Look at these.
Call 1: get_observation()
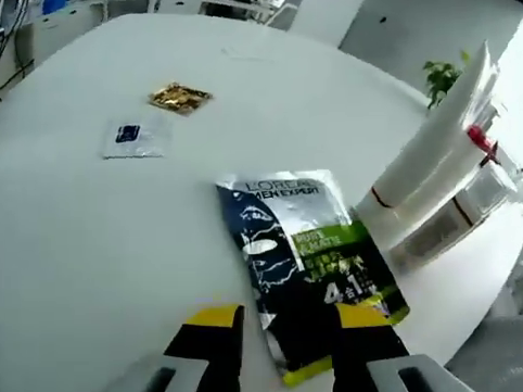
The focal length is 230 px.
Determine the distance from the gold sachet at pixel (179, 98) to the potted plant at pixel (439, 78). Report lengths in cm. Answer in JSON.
{"answer_cm": 97.3}

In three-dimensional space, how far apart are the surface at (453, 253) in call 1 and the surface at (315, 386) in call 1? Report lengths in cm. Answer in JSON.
{"answer_cm": 23.4}

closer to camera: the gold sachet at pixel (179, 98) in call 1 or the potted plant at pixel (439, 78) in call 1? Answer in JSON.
{"answer": "gold sachet"}

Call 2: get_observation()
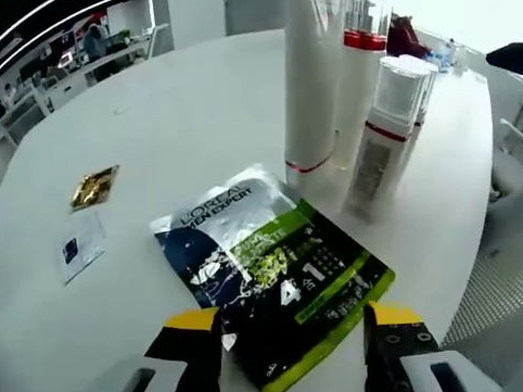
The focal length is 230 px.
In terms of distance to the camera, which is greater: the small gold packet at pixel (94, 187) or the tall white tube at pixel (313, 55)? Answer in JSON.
{"answer": "small gold packet"}

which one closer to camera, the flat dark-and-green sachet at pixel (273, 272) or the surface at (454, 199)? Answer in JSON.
{"answer": "flat dark-and-green sachet at pixel (273, 272)"}

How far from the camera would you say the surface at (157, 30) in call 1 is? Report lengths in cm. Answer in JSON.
{"answer_cm": 45.8}

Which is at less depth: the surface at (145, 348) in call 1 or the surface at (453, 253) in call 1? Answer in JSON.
{"answer": "surface at (145, 348) in call 1"}

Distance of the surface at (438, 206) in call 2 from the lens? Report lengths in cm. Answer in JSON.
{"answer_cm": 17.1}

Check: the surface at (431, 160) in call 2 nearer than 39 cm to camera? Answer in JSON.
{"answer": true}

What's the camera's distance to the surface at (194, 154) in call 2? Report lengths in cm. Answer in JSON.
{"answer_cm": 24.7}

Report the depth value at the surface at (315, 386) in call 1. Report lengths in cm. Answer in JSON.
{"answer_cm": 9.9}

